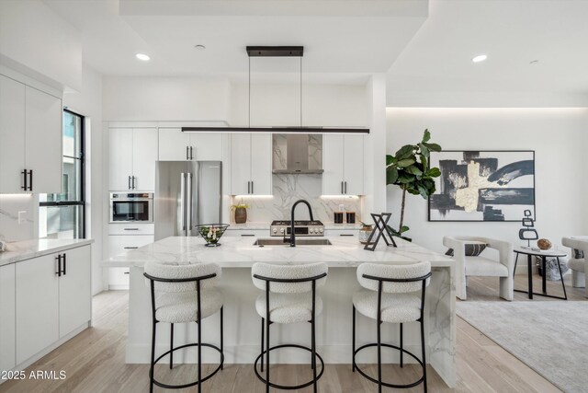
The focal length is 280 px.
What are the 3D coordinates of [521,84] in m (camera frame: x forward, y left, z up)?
(4.53, -3.74, 1.84)

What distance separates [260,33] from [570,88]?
5.50m

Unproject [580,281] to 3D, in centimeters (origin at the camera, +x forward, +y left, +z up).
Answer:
(424, -440, -130)

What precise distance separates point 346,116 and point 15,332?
4.60 metres

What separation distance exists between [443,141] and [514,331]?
3260mm

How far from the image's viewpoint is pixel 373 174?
4.09 metres

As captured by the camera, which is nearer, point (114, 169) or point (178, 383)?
point (178, 383)

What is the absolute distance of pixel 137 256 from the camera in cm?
214

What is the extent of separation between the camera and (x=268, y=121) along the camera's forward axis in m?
4.63

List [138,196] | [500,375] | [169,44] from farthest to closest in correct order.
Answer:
[138,196] > [169,44] > [500,375]

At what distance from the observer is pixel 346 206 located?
16.0 feet

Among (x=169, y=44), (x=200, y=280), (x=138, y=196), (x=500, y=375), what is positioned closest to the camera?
(x=200, y=280)

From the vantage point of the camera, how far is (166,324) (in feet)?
7.66

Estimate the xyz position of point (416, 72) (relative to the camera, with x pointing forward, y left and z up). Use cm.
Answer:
(414, -185, 187)

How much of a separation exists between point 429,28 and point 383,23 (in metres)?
1.02

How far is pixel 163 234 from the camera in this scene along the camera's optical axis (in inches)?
164

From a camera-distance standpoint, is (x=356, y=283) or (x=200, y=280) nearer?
(x=200, y=280)

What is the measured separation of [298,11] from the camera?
2307mm

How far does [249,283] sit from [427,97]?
4.46m

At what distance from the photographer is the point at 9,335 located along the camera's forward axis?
2.14 metres

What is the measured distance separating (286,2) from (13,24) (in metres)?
2.29

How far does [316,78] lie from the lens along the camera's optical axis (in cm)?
429
